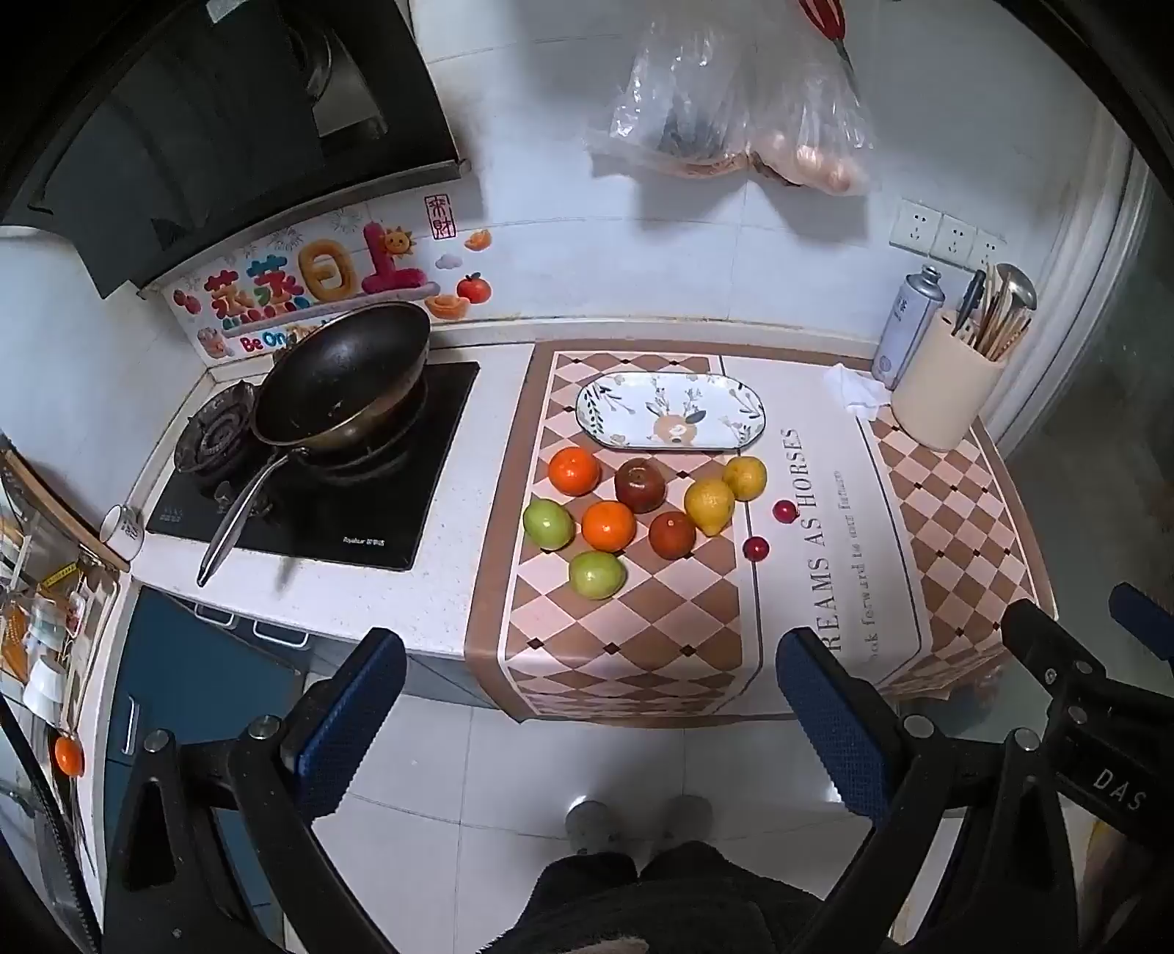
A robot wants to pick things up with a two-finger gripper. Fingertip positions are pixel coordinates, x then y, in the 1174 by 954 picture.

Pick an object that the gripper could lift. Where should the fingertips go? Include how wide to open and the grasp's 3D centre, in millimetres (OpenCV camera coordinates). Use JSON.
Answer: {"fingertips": [[562, 583], [632, 577]], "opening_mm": 79, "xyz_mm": [8, 92, 499]}

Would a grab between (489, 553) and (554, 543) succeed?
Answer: No

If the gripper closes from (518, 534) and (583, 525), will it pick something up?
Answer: Yes

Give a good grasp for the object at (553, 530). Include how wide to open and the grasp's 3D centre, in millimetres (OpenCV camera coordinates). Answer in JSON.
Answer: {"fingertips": [[519, 537], [581, 522]], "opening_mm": 77, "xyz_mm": [-48, 38, 537]}

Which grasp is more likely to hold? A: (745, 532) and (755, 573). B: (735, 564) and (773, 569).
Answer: A

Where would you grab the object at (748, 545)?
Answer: [[741, 571], [767, 534]]

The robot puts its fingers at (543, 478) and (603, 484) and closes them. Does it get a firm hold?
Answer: Yes

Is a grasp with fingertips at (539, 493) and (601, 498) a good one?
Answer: No

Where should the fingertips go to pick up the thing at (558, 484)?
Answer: [[542, 481], [606, 473]]

